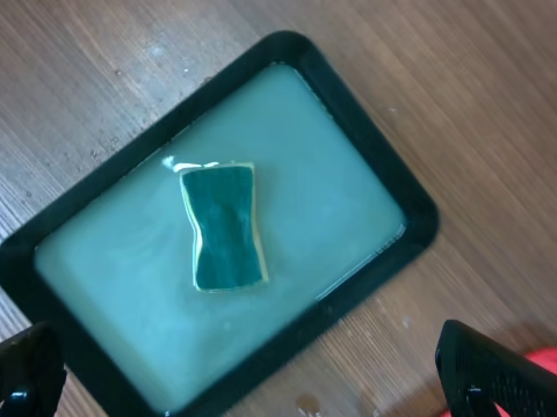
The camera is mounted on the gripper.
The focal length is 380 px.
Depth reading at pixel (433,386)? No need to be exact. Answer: The depth is 32 centimetres.
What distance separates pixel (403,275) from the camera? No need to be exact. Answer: Roughly 31 centimetres.
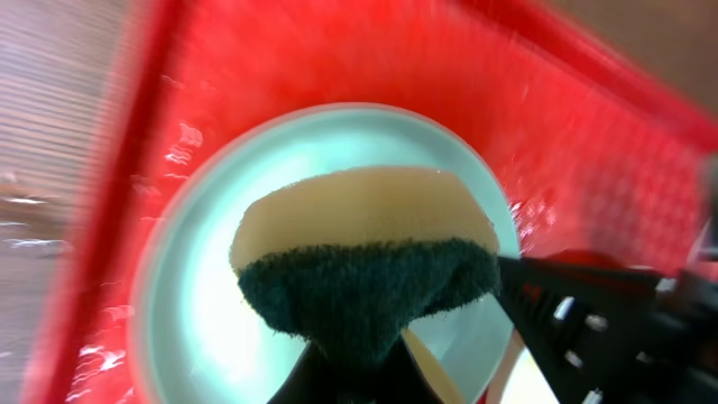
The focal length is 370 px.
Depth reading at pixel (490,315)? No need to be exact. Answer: The depth is 23 centimetres.
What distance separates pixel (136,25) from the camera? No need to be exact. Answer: Roughly 15 centimetres.
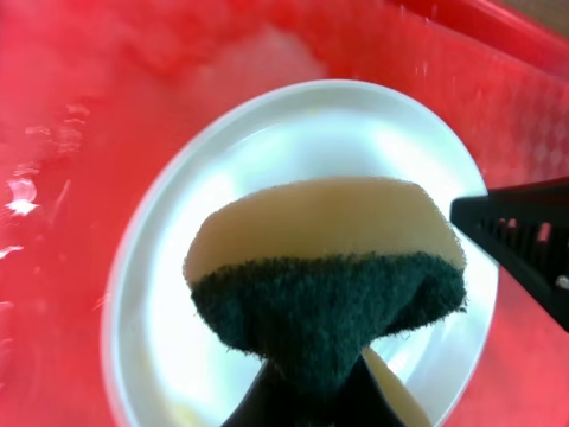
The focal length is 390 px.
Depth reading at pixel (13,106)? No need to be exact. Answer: The depth is 13 centimetres.
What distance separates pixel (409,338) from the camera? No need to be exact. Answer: Roughly 21 centimetres.
